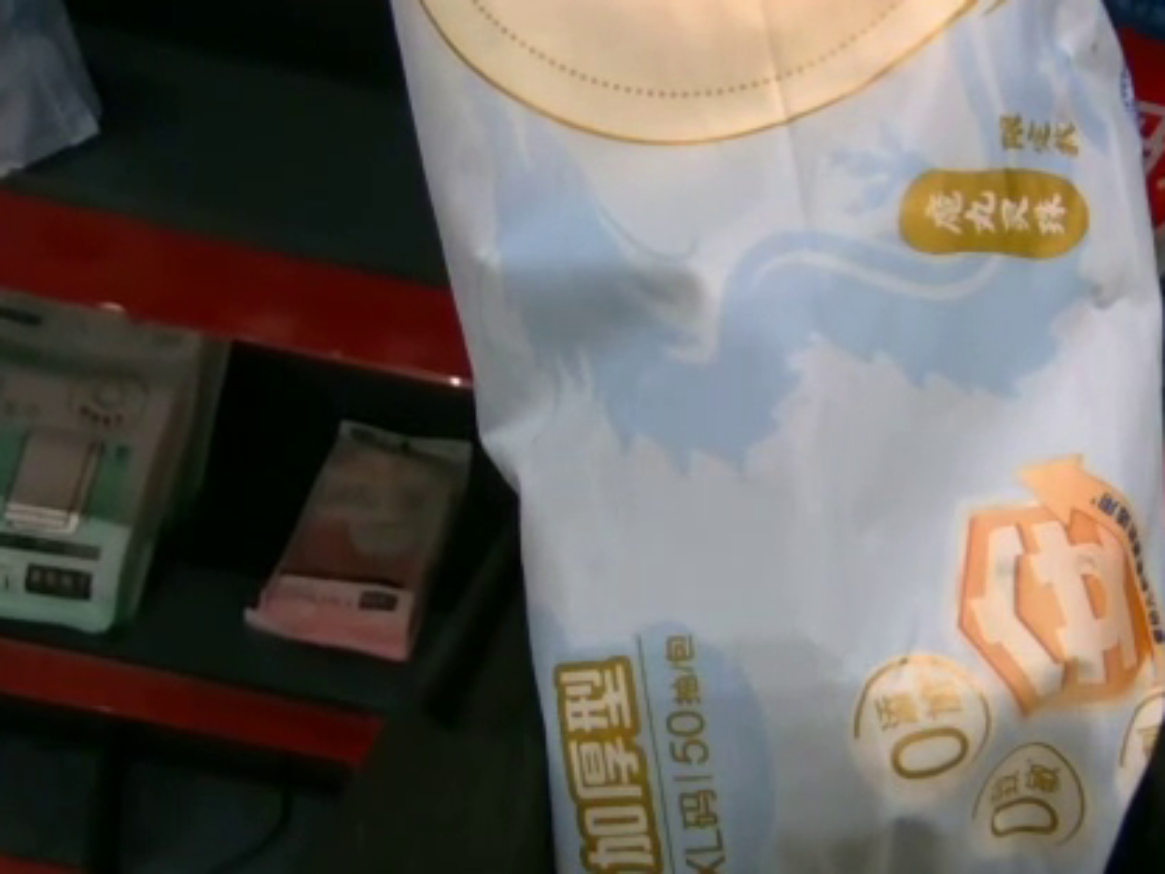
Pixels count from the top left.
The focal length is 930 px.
the small pink pouch at (x=368, y=530) depth estimate:
30.2 inches
the small pink pouch at (x=368, y=530) physical width:
4.7 inches
